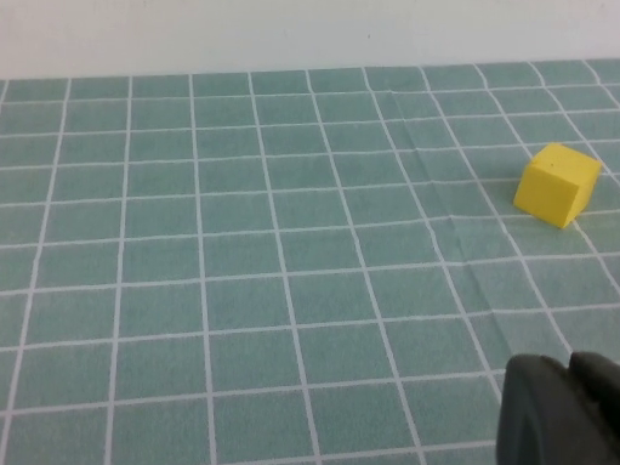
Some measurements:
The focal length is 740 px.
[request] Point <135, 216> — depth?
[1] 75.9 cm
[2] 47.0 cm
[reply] [2]
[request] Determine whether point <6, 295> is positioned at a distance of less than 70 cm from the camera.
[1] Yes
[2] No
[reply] [1]
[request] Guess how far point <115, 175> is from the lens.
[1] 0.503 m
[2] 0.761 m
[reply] [1]
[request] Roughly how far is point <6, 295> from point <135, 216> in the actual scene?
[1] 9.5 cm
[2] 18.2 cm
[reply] [1]
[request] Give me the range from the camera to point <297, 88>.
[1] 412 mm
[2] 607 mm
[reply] [2]
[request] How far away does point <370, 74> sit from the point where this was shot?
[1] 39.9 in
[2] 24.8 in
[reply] [2]
